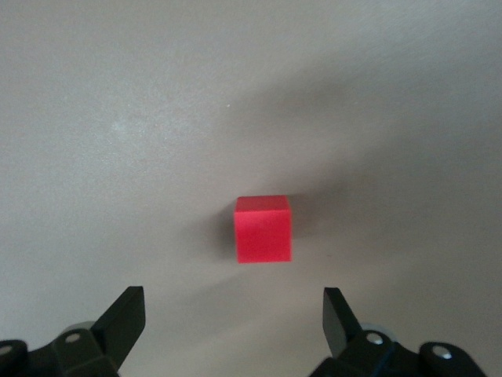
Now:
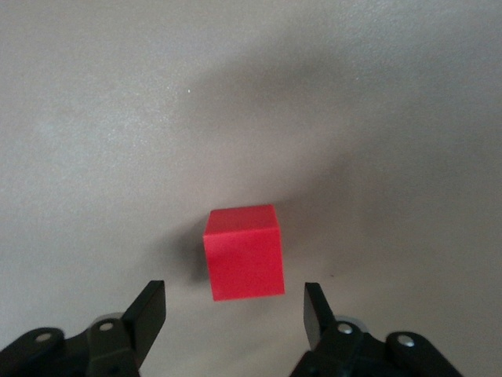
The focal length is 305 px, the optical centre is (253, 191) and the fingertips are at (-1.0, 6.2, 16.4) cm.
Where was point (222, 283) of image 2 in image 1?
[245, 249]
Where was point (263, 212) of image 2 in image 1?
[278, 199]
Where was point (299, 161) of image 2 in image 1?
[308, 163]
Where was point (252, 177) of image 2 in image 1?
[272, 173]
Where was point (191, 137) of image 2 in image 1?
[227, 140]
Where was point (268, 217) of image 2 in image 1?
[282, 202]
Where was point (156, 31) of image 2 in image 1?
[207, 59]
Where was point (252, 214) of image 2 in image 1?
[270, 200]
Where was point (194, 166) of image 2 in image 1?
[227, 162]
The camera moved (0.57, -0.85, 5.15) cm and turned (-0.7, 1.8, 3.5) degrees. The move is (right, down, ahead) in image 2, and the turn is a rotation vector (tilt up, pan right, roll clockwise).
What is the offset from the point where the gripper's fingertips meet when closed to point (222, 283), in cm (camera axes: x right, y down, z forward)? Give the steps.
Same point in image 1: (245, 249)
Lens distortion: small
Without the rotation = (245, 249) rotated by (0.7, -1.8, -3.5) degrees = (239, 246)
Parallax in y = 246 - 283 = -37 px
Pixels from centre = 246 - 191 = 55 px
Depth = (focal length * move down - pixels from centre * move ahead) / parallax = (305 * (-0.85) - 55 * 5.15) / (-37) = (-259.25 - 283.25) / (-37) = -542.5 / (-37) = 14.7 cm
Right of the camera = (x - centre x) * depth / focal length = (222 - 253) * 14.7 / 305 = -1.5 cm
Down from the camera = (y - centre y) * depth / focal length = (283 - 191) * 14.7 / 305 = 4.4 cm
Offset = (right, down, depth) - fingertips = (-1.5, 4.4, 14.7) - (-1.0, 6.2, 16.4) = (-0.5, -1.8, -1.7) cm
Between the fingers? no
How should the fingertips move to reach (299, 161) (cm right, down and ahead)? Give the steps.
Same point in image 1: (308, 163)
Lens distortion: small
Without the rotation = (308, 163) rotated by (0.7, -1.8, -3.5) degrees = (296, 156)
Parallax in y = 156 - 161 = -5 px, too small to triangulate
Estimated depth: about 16.8 cm
Right of the camera = (x - centre x) * depth / focal length = (299 - 253) * 16.8 / 305 = 2.5 cm
Down from the camera = (y - centre y) * depth / focal length = (161 - 191) * 16.8 / 305 = -1.7 cm
Offset = (right, down, depth) - fingertips = (2.5, -1.7, 16.8) - (-1.0, 6.2, 16.4) = (3.5, -7.9, 0.4) cm
Between the fingers? no
